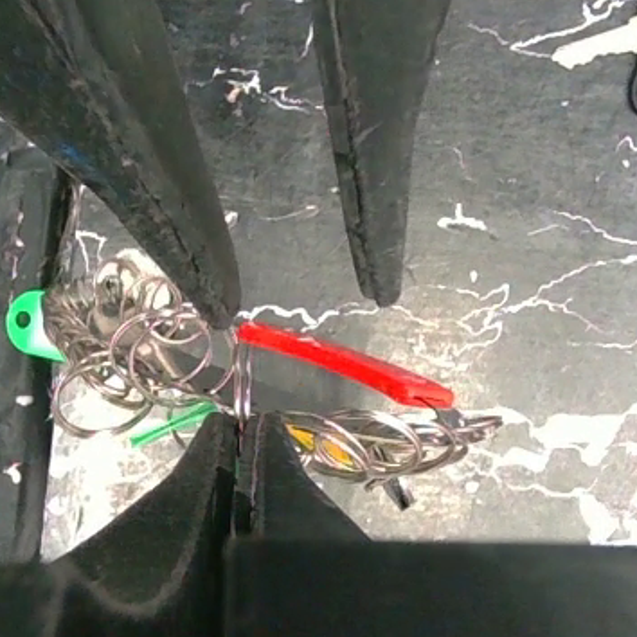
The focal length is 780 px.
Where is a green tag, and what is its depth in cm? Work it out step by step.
Pixel: (26, 315)
Edges: (20, 295), (39, 357)
Size in the image = sqrt((39 - 20)^2 + (357 - 295)^2) = 65 px
True size: about 2.2 cm
Depth = focal length * true size / size in the image = 780 * 2.2 / 65 = 26.4 cm
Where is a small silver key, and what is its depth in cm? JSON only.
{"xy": [623, 40], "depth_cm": 26.8}
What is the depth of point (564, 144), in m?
0.268
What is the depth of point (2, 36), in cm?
7.5
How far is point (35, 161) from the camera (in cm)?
27.1
